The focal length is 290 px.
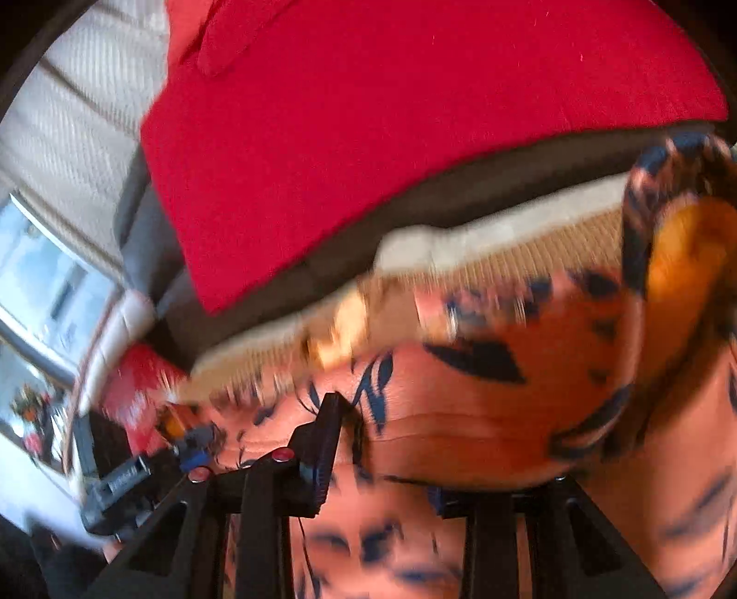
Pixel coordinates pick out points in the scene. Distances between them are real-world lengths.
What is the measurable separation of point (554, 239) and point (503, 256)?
0.044m

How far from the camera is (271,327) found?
1.459ft

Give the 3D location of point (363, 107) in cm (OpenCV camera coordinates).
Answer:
(-0.6, -19.1, 23.9)

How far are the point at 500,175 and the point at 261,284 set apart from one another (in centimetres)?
35.3

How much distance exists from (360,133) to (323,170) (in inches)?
2.36

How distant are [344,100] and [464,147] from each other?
0.426ft

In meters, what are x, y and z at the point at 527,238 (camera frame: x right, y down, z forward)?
(0.124, -0.050, 0.199)

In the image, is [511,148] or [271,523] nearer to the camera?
[271,523]

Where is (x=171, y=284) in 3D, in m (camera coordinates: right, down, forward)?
(-0.466, -0.045, 0.567)

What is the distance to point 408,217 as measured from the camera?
0.938ft

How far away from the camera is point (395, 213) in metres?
0.289

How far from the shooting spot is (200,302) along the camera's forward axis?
1.625 feet

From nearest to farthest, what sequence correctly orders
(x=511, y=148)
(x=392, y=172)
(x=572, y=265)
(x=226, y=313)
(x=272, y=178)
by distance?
(x=572, y=265) → (x=511, y=148) → (x=392, y=172) → (x=272, y=178) → (x=226, y=313)

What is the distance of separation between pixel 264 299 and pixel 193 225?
186mm

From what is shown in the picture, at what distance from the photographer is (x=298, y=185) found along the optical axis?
31.0cm

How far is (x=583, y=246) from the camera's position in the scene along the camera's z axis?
159 mm

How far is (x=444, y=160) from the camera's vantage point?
0.235 m

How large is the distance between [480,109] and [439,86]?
0.140 ft

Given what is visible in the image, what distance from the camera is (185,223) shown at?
42.1cm

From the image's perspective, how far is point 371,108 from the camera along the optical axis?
23.7 centimetres

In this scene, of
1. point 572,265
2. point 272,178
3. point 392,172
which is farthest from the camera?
point 272,178

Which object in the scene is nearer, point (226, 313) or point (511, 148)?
point (511, 148)

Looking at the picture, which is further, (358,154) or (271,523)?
(358,154)
